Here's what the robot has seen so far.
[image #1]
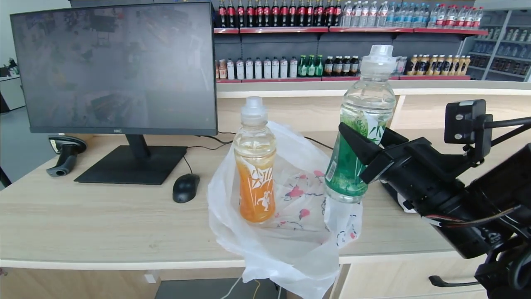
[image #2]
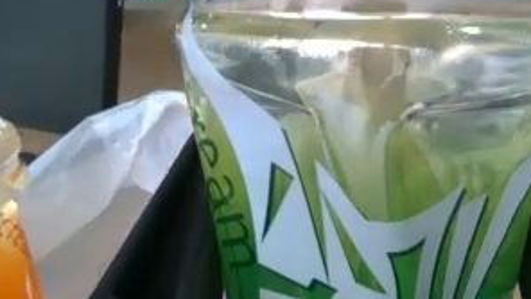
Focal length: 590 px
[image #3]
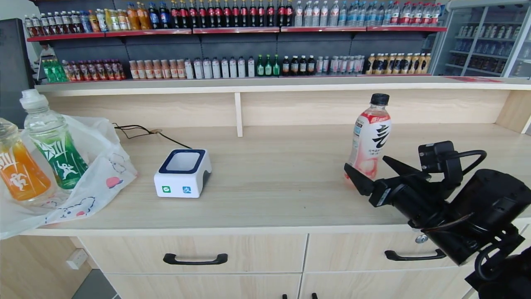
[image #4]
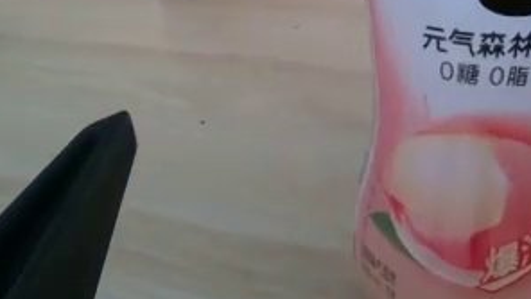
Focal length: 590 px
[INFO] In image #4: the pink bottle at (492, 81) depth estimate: 0.11 m.
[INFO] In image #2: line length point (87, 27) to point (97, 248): 0.16 m.
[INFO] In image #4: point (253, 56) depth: 0.37 m.
